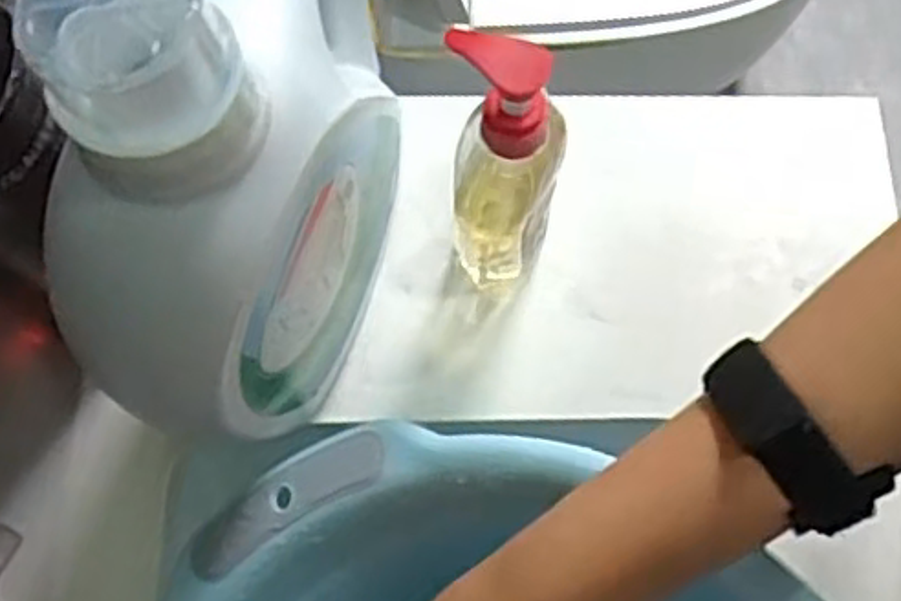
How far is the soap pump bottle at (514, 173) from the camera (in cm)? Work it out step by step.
Endpoints: (499, 33), (509, 284)
Physical size: about 11.4 cm
Apparent size = sqrt((509 - 499)^2 + (284 - 33)^2) = 251 px
Focal length: about 1050 px
Depth = focal length * physical size / apparent size = 1050 * 11.4 / 251 = 47.7 cm
